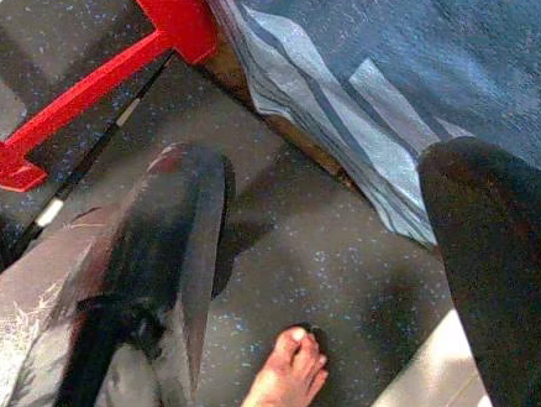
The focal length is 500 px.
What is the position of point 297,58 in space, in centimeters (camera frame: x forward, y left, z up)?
(33.7, -1.8, 9.9)

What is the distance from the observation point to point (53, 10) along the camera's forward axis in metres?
0.625

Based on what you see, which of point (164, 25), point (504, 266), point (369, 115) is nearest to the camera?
point (504, 266)

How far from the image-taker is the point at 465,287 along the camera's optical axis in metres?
0.086

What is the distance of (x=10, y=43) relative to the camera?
0.628 m

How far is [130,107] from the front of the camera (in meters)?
0.638

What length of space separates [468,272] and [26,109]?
0.672m

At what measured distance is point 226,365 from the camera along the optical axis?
68.2 centimetres

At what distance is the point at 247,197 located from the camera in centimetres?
65.8

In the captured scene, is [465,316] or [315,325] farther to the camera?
[315,325]

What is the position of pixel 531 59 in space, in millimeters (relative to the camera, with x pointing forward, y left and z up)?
(180, -94, 52)

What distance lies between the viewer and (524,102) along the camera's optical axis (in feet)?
0.660

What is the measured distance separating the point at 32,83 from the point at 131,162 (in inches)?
6.61

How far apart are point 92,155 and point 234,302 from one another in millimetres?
268

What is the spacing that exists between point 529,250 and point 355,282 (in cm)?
62.0

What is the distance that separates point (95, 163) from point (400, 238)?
411 mm

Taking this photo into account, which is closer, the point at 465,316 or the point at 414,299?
the point at 465,316

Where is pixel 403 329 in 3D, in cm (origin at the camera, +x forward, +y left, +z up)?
(68.4, -17.5, -16.5)

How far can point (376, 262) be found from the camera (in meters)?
0.673

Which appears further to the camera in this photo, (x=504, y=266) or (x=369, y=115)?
(x=369, y=115)

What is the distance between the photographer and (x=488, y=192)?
3.02 inches

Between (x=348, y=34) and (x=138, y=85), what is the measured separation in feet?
1.440

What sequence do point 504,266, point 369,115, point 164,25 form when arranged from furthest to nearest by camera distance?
point 164,25
point 369,115
point 504,266
